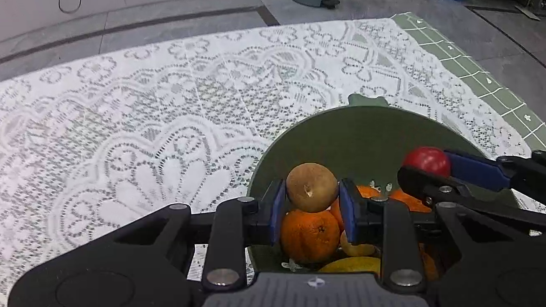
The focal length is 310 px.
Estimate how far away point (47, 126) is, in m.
0.262
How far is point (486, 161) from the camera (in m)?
0.175
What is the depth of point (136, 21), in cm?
124.0
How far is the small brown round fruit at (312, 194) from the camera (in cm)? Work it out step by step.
Actual size ≈ 2.4 cm
Edges: (312, 163), (312, 212)
Apparent size = 212 - 163 = 49 px
Depth = focal length * actual size / apparent size = 310 * 2.4 / 49 = 15.2 cm
